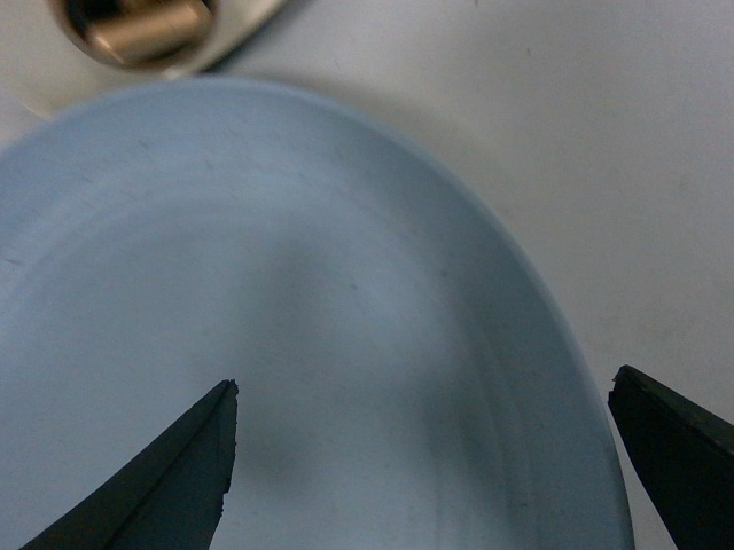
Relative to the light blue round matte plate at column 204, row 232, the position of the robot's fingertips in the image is lower.
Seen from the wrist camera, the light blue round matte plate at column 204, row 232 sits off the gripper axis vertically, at 10 millimeters up.
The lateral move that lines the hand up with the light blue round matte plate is 60 millimeters left.
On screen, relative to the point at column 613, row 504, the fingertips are higher.
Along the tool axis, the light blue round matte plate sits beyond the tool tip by 58 millimeters.
